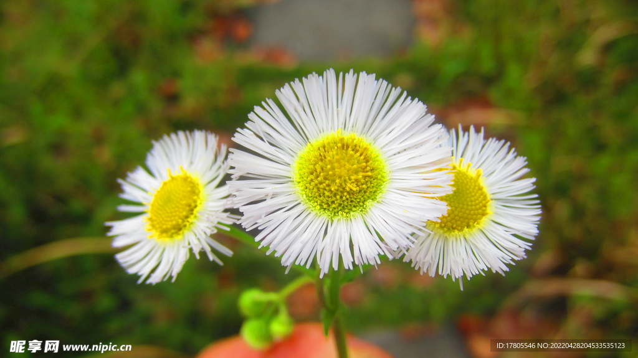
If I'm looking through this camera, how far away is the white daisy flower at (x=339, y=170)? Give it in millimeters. about 36 millimeters
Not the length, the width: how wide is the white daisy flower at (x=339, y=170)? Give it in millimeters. about 18 millimeters
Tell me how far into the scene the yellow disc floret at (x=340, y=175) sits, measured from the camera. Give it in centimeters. about 3.6 centimeters
